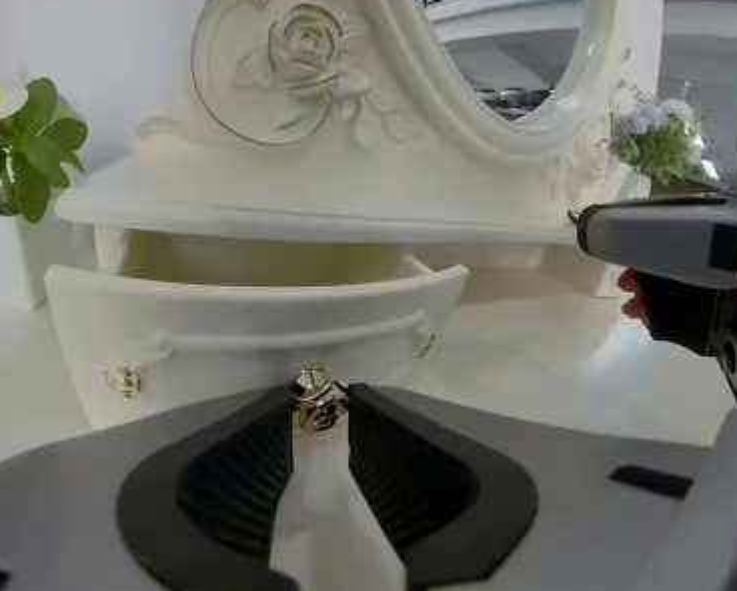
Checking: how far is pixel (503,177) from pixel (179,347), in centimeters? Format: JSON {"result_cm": 39.3}
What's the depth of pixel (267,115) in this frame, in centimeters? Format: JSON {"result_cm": 19.6}
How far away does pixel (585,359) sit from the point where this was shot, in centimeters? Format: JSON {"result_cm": 27.1}
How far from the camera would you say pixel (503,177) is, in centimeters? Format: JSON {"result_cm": 35.7}
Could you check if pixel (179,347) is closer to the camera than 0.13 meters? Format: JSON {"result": true}
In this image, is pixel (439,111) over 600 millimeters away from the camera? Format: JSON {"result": false}
